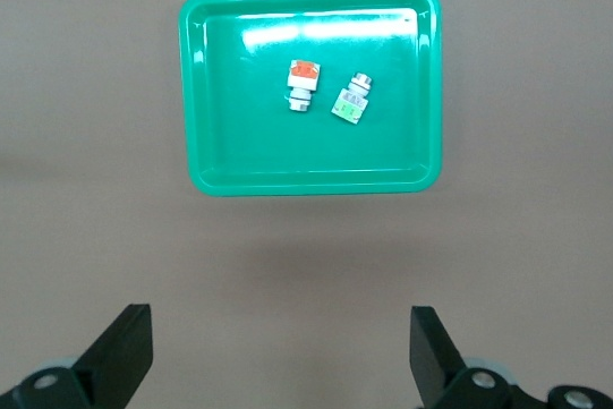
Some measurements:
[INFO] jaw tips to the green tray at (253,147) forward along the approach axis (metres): 0.440
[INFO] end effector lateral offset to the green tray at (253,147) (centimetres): left by 6.9
